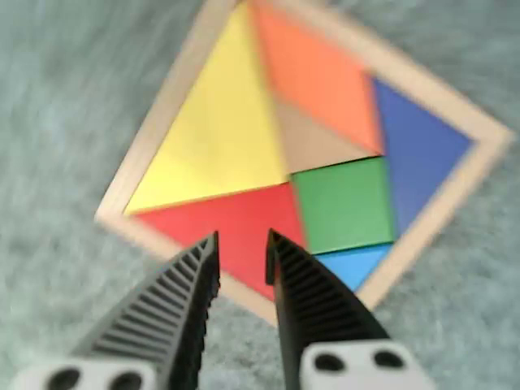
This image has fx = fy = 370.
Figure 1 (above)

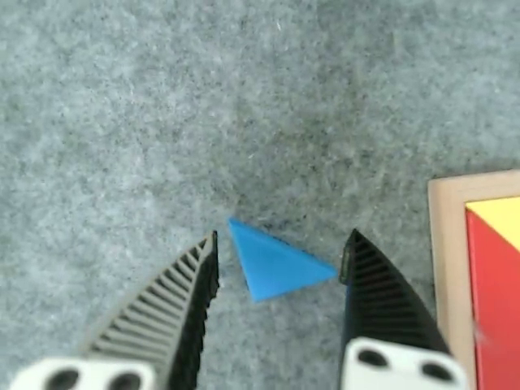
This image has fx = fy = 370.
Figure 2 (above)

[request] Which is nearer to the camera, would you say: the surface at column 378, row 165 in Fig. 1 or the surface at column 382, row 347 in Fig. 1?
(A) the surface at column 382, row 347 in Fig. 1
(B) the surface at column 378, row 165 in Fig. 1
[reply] A
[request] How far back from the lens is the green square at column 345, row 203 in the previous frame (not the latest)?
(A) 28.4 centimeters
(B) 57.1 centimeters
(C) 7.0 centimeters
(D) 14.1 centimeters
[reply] D
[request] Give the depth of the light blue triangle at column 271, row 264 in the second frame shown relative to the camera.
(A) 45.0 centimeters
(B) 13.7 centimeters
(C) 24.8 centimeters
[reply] B
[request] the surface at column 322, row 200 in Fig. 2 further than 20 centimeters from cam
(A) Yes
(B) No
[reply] B
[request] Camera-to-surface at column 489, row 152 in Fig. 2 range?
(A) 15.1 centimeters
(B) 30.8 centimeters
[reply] A
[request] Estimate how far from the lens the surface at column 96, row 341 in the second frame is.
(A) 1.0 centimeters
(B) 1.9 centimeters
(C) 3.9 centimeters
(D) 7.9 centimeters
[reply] D
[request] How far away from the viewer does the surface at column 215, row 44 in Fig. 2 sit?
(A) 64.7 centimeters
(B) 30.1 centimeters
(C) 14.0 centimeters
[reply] C
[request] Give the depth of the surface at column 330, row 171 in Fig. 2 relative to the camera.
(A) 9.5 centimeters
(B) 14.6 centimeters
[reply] B
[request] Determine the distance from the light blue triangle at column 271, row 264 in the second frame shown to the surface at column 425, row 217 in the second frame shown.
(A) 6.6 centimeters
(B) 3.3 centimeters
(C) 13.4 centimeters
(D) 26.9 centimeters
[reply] A
